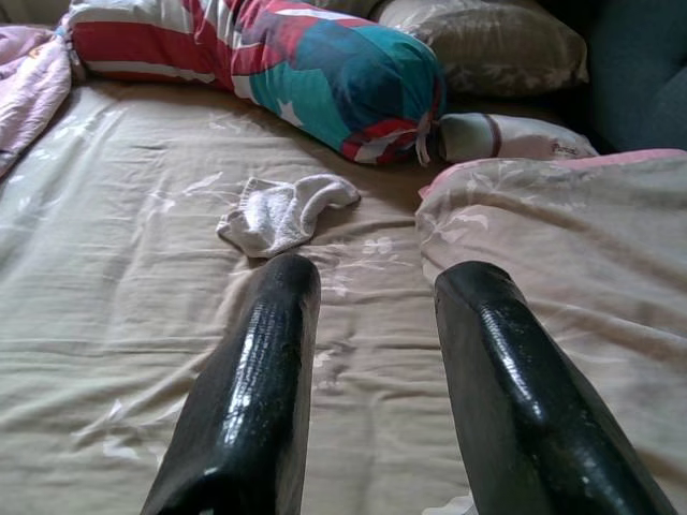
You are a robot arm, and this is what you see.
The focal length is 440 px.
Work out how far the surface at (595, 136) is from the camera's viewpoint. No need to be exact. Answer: About 0.81 metres
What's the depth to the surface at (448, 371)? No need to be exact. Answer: About 0.10 metres
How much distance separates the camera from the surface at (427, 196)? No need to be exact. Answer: About 0.59 metres
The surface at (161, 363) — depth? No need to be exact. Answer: About 0.46 metres
